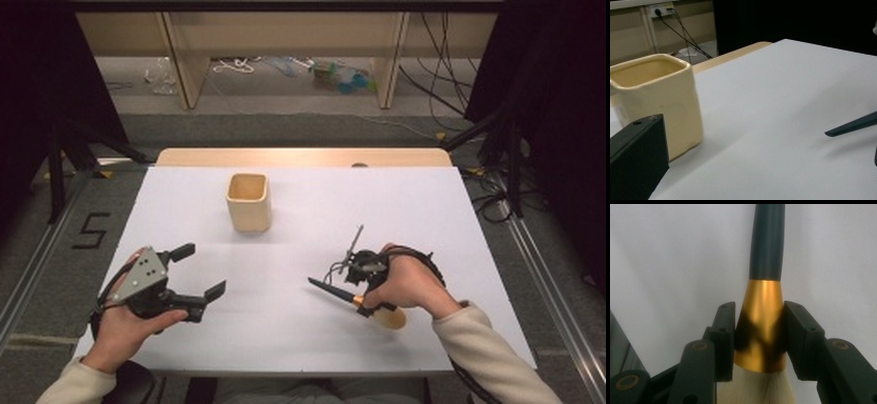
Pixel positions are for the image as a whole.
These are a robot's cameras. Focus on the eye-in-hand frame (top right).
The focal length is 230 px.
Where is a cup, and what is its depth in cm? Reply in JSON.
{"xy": [656, 99], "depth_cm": 22.8}
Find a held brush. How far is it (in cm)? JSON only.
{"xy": [858, 124], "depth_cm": 28.3}
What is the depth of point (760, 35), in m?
1.546
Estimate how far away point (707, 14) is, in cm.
185.2
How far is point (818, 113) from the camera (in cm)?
36.2
